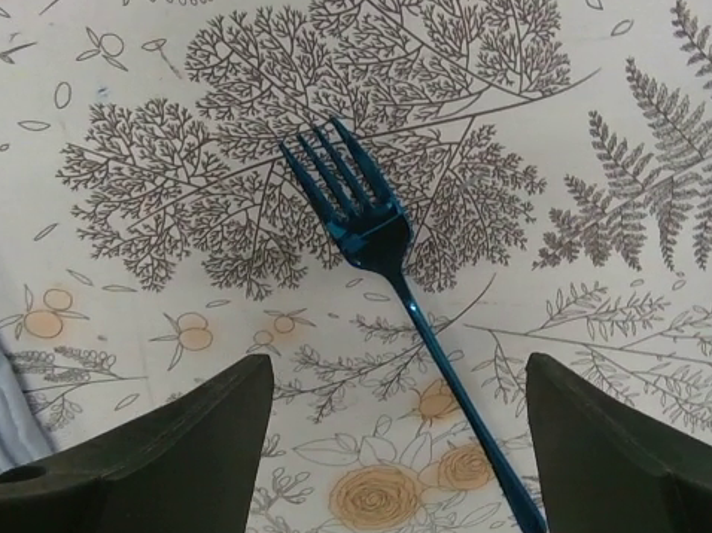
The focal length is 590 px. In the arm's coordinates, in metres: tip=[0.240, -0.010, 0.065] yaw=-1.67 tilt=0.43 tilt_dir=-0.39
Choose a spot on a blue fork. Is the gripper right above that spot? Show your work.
Blue fork: at (367, 225)
Where the gripper would land: (379, 279)
Offset right in the picture ≈ -0.003 m
Offset up in the picture ≈ 0.020 m
Picture right, in the arm's axes = (cos(yaw), sin(yaw)) = (cos(-1.67), sin(-1.67)) = (-0.099, -0.995)
Picture up, in the arm's axes = (-sin(yaw), cos(yaw)) = (0.995, -0.099)
Move = offset right * picture right + offset up * picture up = -0.003 * (-0.099, -0.995) + 0.020 * (0.995, -0.099) = (0.020, 0.001) m
New position = tip + move = (0.240, -0.010) + (0.020, 0.001) = (0.260, -0.009) m
Distance to move = sqrt(0.020^2 + 0.001^2) = 0.02002 m
Lined up (within 0.02 m)? 0.02002 >= 0.02, so no
